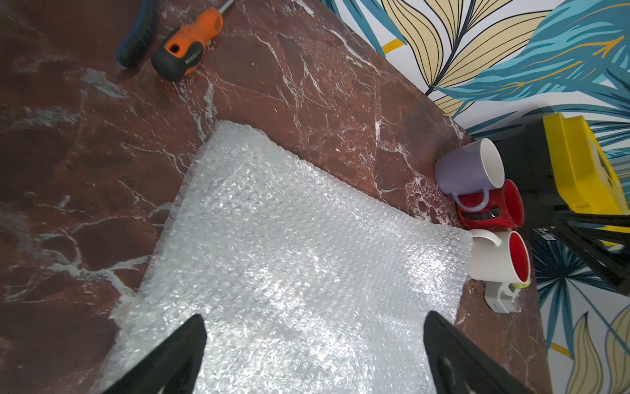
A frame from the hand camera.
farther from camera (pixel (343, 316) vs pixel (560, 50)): Pixel (560, 50).
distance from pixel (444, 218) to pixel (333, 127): 290 mm.
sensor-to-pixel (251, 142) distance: 209 mm.
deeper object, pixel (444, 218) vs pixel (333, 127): Pixel (444, 218).
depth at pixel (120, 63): 195 mm.
